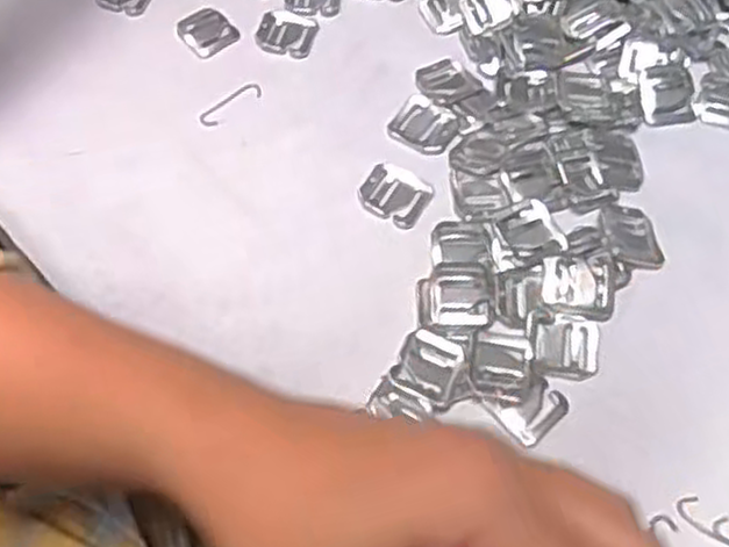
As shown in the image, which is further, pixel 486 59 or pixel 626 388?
pixel 486 59

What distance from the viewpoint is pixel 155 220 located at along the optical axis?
0.47 meters

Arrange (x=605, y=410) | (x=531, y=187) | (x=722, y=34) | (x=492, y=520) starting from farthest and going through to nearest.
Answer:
(x=722, y=34), (x=531, y=187), (x=605, y=410), (x=492, y=520)

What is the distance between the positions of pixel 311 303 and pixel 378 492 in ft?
0.75

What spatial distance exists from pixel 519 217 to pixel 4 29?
34.9cm

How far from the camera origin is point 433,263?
45.1 cm

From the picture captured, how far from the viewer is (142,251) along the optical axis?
1.500 feet

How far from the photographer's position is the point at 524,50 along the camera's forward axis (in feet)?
1.67

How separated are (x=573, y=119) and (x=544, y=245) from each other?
0.09 m

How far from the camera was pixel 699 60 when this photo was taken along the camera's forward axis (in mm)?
514

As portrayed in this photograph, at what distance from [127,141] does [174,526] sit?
214 millimetres

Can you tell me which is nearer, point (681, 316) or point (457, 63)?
point (681, 316)

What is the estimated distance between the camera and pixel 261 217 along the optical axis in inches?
18.35

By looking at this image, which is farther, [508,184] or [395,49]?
[395,49]

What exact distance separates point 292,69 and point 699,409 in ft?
0.95

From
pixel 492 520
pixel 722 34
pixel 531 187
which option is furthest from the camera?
pixel 722 34

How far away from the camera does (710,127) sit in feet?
1.62

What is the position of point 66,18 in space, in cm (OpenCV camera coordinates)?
(-19.4, -16.6, 53.6)

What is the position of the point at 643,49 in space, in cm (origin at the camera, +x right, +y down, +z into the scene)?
(16.3, -13.2, 50.5)

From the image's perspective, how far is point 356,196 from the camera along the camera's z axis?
467 mm

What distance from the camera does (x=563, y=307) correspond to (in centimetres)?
43.7

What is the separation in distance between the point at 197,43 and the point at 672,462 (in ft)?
1.16

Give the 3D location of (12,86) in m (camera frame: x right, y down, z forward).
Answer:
(-0.218, -0.115, 0.511)
